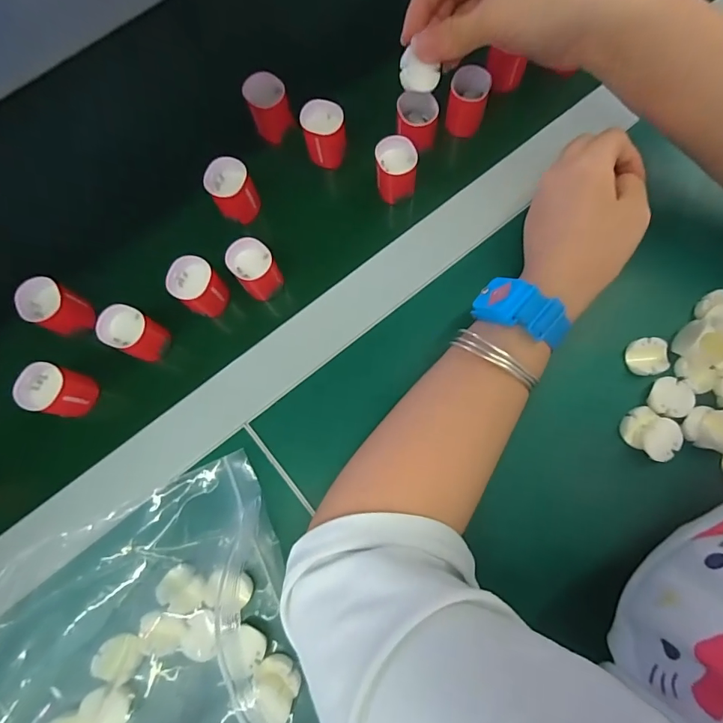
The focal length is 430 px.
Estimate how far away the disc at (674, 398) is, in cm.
28.8
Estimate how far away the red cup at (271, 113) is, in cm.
32.3
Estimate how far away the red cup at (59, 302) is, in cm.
29.5
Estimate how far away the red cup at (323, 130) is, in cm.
32.1
